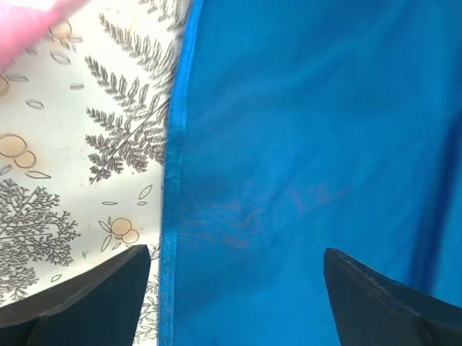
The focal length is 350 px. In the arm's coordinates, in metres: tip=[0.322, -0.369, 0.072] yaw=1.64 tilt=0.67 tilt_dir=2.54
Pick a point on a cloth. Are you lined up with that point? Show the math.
Cloth: at (355, 127)
Going straight down, the gripper lands at: (196, 216)
Offset right in the picture ≈ 0.104 m
Offset up in the picture ≈ 0.044 m
Picture right, in the arm's axes = (cos(yaw), sin(yaw)) = (cos(1.64), sin(1.64)) = (-0.069, 0.998)
Picture up, in the arm's axes = (-sin(yaw), cos(yaw)) = (-0.998, -0.069)
Move = offset right × picture right + offset up × picture up = 0.104 × (-0.069, 0.998) + 0.044 × (-0.998, -0.069) = (-0.051, 0.101) m
New position = tip + move = (0.322, -0.369) + (-0.051, 0.101) = (0.271, -0.268) m
Distance to move = √((-0.051)² + 0.101²) = 0.113 m
Lined up (within 0.02 m)? 0.113 ≥ 0.02, so no
